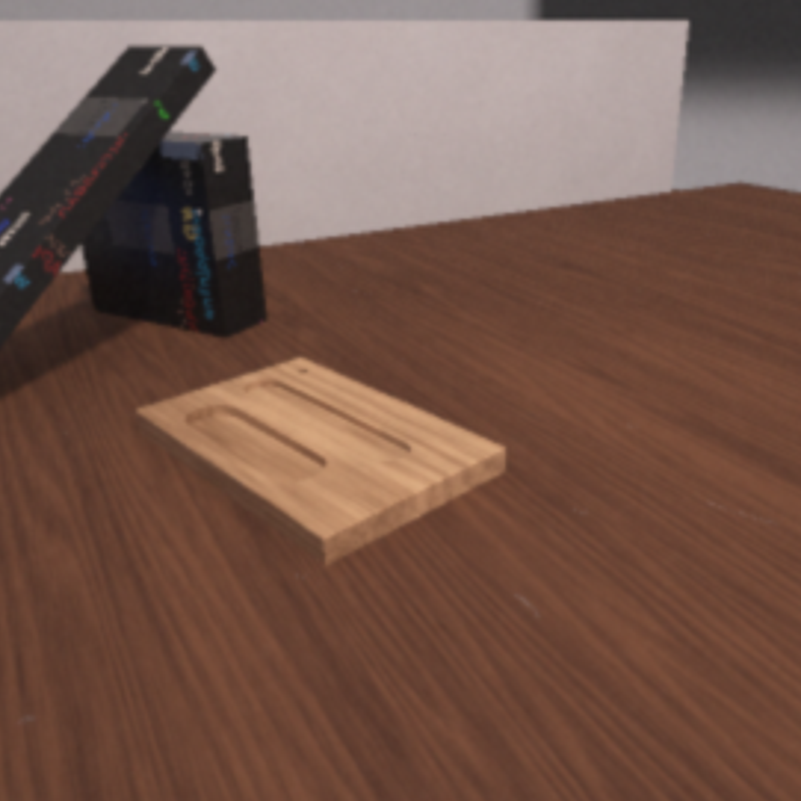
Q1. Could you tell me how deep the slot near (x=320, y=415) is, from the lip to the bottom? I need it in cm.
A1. 0.4

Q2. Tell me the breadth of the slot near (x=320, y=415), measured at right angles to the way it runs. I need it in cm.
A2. 2.0

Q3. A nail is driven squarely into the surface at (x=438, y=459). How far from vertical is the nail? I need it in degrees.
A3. 1

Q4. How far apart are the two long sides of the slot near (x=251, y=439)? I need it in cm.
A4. 2.5

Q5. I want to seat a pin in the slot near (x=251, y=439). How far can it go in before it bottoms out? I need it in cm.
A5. 0.5

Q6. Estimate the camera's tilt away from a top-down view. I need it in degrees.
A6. 66

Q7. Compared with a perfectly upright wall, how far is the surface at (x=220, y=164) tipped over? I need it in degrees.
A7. 0

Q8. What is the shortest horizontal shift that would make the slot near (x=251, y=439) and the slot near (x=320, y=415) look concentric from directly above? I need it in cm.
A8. 3.4

